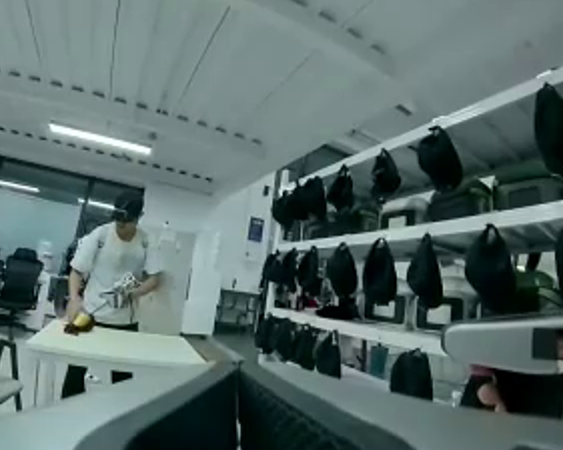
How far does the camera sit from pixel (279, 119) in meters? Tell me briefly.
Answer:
Roughly 3.19 meters.
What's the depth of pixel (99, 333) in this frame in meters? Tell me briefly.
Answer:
About 1.46 meters.
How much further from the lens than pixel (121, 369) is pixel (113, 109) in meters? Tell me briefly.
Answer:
Looks like 1.71 meters.
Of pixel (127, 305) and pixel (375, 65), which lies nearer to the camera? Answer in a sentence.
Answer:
Pixel (127, 305) is closest.
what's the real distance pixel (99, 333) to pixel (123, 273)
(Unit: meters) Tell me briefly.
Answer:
Approximately 0.43 meters.
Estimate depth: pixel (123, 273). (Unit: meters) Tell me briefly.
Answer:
About 1.76 meters.
